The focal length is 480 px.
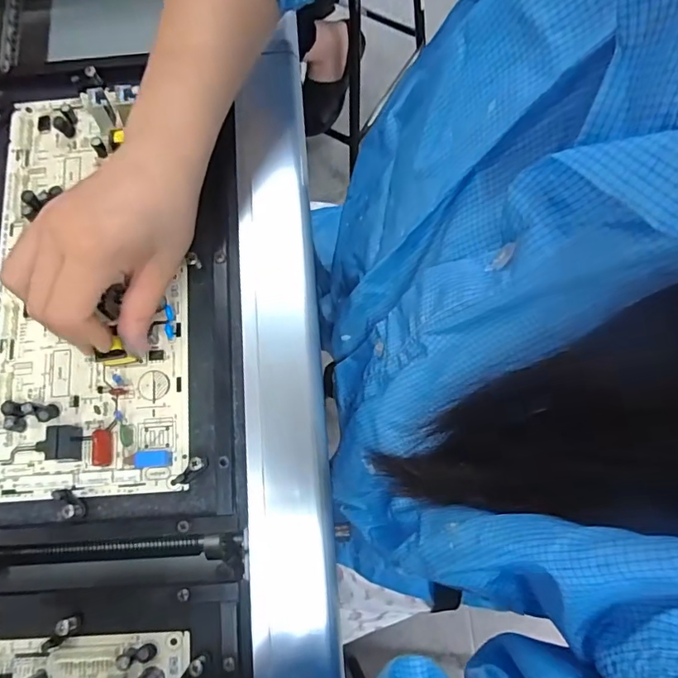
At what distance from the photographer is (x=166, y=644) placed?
0.808 ft

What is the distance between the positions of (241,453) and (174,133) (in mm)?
184

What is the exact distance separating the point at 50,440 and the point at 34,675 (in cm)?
12.8

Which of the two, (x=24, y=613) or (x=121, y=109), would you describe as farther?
(x=121, y=109)

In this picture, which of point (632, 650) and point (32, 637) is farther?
point (32, 637)

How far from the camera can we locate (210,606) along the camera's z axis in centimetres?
24.7

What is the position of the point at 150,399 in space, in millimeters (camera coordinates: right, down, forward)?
(-119, 39, 291)

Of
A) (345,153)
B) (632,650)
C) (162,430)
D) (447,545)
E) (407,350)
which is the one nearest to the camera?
(632,650)

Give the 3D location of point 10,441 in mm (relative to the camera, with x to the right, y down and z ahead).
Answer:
(-206, 64, 278)

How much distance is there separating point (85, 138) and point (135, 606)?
0.319 meters

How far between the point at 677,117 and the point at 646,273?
4.5cm

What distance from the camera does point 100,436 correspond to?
281mm

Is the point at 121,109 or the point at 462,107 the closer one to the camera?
the point at 462,107

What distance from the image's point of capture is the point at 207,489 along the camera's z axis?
10.84 inches

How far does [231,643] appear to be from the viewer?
239mm

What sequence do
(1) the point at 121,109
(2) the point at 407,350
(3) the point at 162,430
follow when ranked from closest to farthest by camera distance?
(2) the point at 407,350
(3) the point at 162,430
(1) the point at 121,109

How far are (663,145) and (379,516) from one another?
25.0cm

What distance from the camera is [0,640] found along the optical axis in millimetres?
242

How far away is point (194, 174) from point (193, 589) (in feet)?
0.759

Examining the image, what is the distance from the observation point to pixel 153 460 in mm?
276

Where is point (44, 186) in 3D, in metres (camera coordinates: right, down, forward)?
(-0.210, -0.107, 0.335)

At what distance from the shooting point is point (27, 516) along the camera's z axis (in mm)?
266

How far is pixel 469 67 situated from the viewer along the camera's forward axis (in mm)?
230
